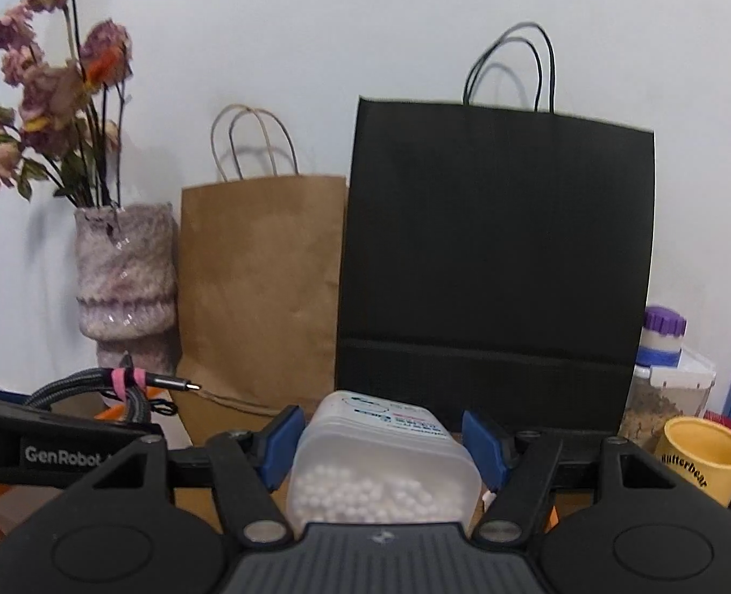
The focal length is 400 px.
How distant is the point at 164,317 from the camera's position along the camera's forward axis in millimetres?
422

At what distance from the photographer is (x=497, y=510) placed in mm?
59

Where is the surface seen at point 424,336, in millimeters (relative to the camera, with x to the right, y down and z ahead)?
(47, 31, 320)

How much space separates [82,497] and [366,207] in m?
0.289

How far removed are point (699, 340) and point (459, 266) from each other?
0.356 meters

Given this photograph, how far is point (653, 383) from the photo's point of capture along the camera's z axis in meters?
0.276

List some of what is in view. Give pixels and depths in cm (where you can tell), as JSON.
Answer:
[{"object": "black bag", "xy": [491, 254], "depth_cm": 30.0}, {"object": "bottle", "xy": [384, 464]}]

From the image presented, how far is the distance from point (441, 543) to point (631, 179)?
319 millimetres

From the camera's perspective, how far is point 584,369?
29.2 centimetres

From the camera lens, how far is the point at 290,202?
14.99 inches

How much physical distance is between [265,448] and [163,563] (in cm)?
5.8

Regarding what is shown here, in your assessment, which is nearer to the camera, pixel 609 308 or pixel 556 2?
pixel 609 308

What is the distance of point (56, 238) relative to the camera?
1.770ft

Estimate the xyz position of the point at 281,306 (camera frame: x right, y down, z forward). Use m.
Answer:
(-0.082, 0.009, 0.385)

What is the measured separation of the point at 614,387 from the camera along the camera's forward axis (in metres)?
0.287

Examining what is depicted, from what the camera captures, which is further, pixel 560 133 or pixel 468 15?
pixel 468 15

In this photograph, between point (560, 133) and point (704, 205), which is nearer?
point (560, 133)

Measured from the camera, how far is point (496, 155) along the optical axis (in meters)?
0.288
